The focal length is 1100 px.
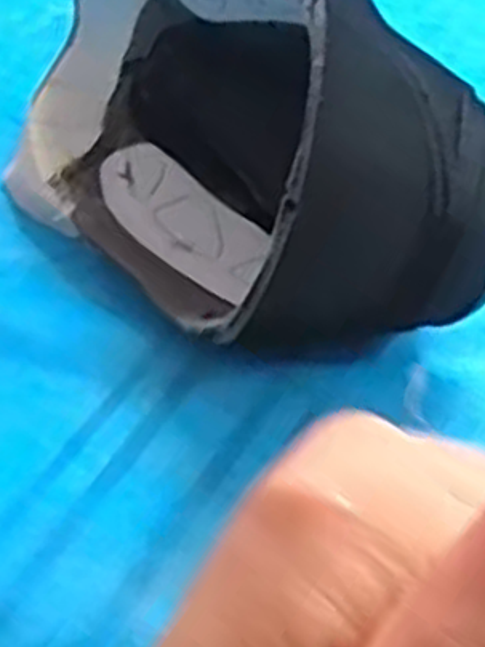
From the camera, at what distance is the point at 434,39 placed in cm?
67.7

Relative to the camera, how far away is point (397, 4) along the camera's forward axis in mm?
712

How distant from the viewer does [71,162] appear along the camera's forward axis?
1.778 ft

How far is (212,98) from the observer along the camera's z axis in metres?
0.54

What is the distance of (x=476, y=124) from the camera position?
444 mm

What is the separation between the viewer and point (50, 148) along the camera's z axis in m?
0.55

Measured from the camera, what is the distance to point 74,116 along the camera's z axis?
56.7 centimetres

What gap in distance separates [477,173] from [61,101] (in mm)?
245

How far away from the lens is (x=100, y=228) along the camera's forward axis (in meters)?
0.52

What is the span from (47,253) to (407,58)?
0.20 metres

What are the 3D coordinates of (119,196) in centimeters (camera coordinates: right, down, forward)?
(-6.0, -6.2, 52.8)

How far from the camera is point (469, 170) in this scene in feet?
1.43

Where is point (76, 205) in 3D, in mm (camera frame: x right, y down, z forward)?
(-81, -57, 527)

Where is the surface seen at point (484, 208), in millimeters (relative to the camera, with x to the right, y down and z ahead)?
(97, -46, 439)
